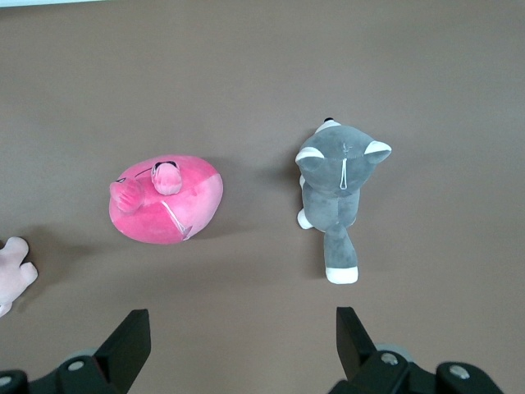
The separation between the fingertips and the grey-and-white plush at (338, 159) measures 13.2 inches.
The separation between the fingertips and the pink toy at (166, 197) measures 13.0 inches.
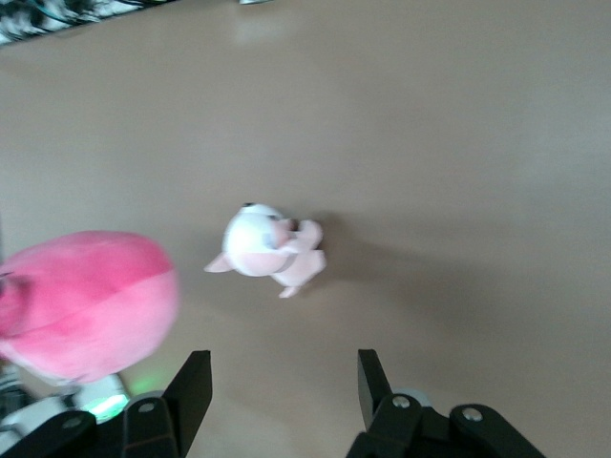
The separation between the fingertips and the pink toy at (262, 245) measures 15.0 inches.
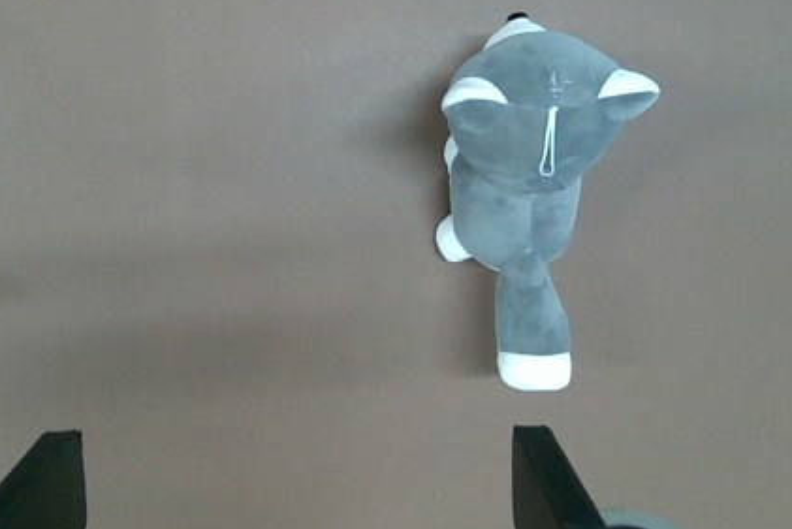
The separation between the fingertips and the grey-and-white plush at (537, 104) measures 13.5 inches.
